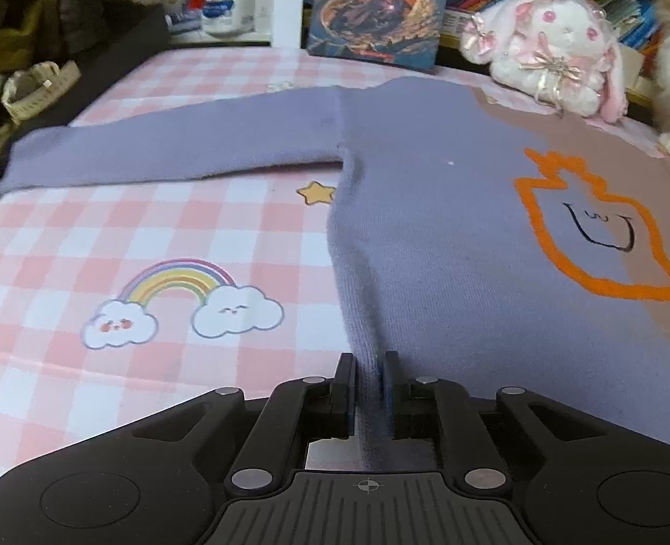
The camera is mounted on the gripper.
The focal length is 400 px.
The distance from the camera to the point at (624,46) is 46.3 centimeters.
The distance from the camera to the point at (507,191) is 26.9 centimeters.
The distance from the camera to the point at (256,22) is 52.0 centimeters.
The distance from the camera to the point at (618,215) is 26.7 centimeters.
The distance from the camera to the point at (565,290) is 20.5 centimeters.
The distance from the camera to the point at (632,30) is 45.4 centimeters.
